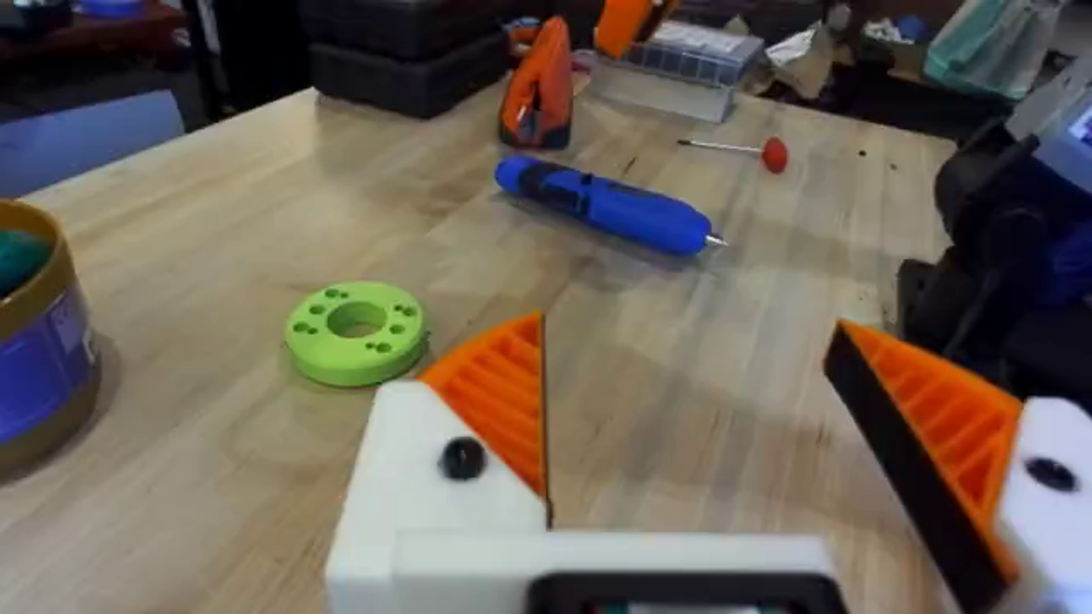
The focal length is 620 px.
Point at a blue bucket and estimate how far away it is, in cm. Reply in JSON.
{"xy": [34, 369], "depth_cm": 29.5}
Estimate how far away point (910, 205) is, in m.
0.659
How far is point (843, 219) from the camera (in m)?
0.622
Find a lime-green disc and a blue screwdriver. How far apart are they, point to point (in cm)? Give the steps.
Lime-green disc: pixel (355, 330), depth ≈ 42.4 cm
Blue screwdriver: pixel (608, 202), depth ≈ 53.3 cm
Offset across the image ≈ 21.3 cm
Depth offset = 53.3 - 42.4 = 10.9 cm
Straight-line distance = √(offset across the image² + depth offset²) = √(21.3² + 10.9²) = 23.9 cm
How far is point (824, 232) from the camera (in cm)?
59.6
